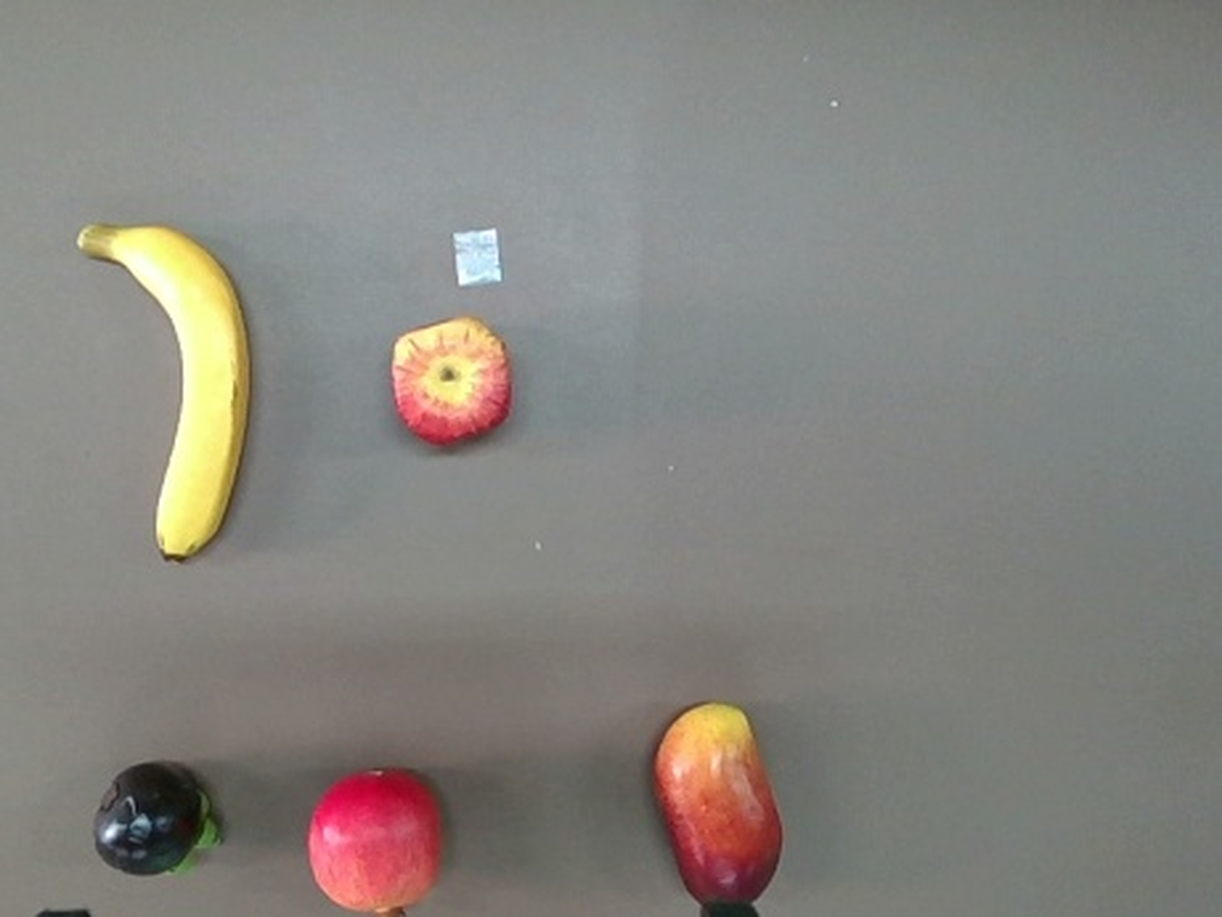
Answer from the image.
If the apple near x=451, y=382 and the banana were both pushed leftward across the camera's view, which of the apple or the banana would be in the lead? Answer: the banana
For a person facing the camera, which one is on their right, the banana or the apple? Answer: the banana
